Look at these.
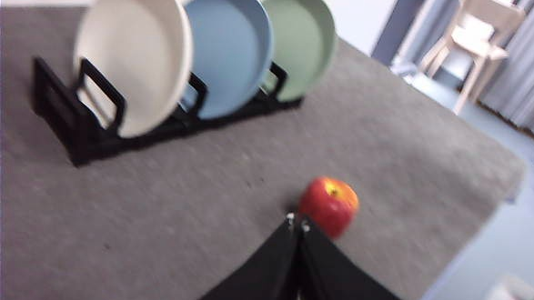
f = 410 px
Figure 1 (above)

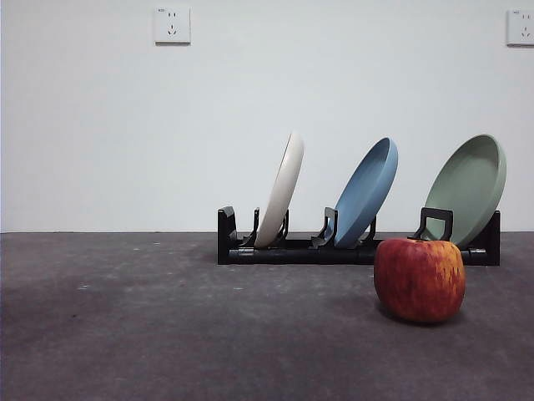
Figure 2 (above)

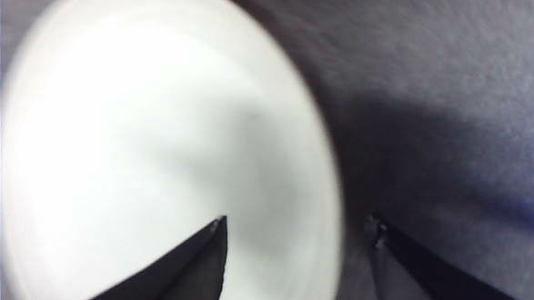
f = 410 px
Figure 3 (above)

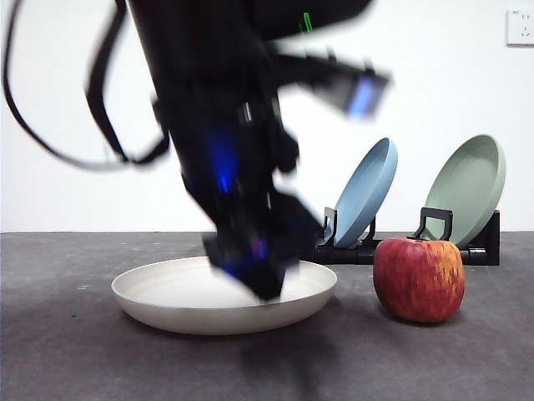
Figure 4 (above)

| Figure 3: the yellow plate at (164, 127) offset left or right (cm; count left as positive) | 6.3 |
